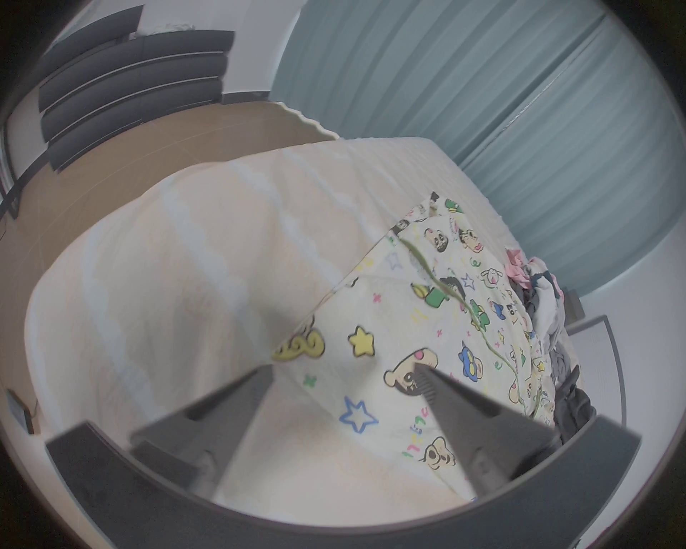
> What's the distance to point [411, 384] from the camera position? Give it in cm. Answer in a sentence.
The distance between the lens and point [411, 384] is 11.8 centimeters.
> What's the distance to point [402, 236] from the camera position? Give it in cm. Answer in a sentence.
The distance between the lens and point [402, 236] is 22.1 centimeters.
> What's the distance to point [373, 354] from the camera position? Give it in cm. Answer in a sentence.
The distance between the lens and point [373, 354] is 11.8 centimeters.
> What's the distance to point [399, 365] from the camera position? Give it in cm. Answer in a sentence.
The distance between the lens and point [399, 365] is 12.2 centimeters.
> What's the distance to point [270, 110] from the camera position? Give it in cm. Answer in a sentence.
The distance between the lens and point [270, 110] is 118.2 centimeters.
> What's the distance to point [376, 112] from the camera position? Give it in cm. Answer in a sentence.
The distance between the lens and point [376, 112] is 103.9 centimeters.
